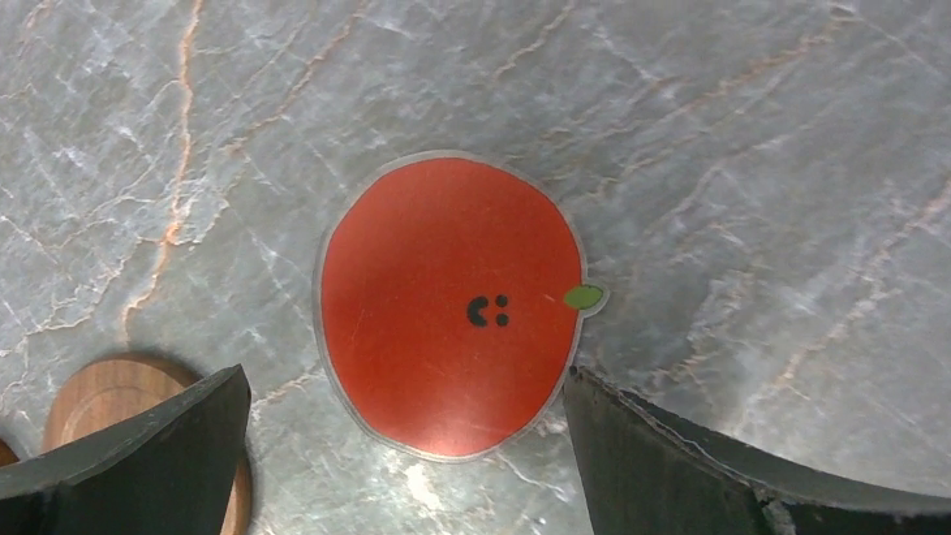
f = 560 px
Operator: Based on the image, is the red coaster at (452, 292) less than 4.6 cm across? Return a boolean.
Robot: False
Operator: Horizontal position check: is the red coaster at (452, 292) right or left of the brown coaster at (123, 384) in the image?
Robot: right
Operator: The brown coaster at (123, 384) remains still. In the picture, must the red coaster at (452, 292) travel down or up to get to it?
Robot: down
